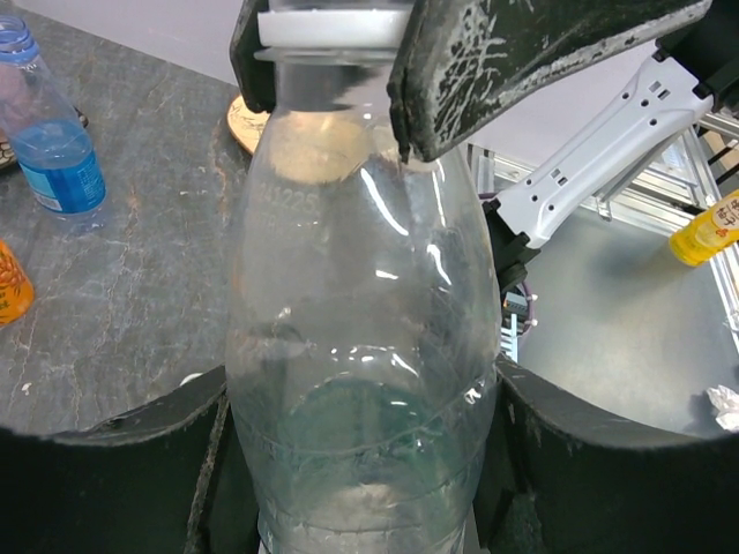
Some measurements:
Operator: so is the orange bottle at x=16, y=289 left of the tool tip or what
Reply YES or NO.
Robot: YES.
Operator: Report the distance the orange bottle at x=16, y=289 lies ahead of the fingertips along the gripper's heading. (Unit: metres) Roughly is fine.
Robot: 0.17
